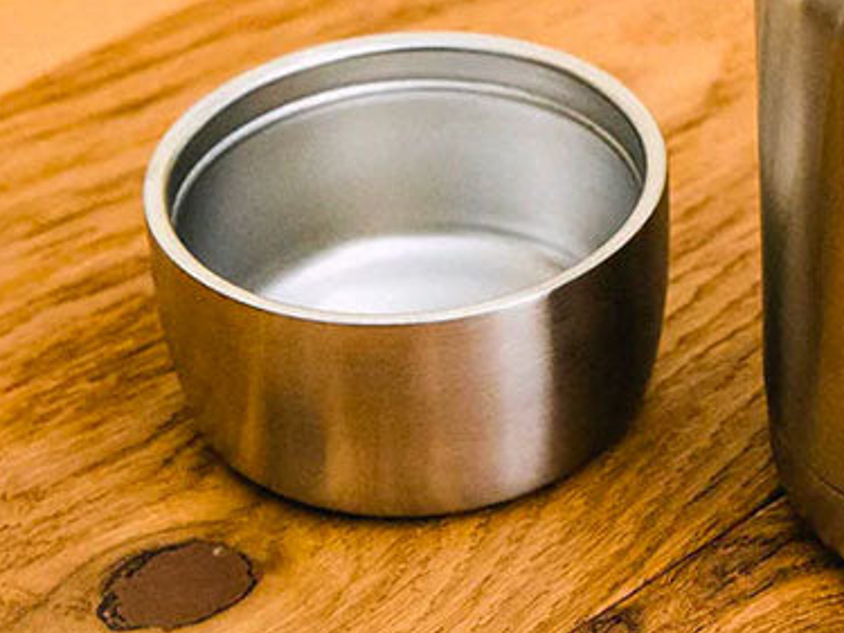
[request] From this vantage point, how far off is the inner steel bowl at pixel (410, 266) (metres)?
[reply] 0.822 m
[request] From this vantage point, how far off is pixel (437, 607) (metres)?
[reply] 0.768 m
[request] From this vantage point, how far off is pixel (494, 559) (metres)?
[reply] 0.777 m
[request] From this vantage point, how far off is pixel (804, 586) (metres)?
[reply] 0.775 m
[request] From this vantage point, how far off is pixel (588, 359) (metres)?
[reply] 0.772 m
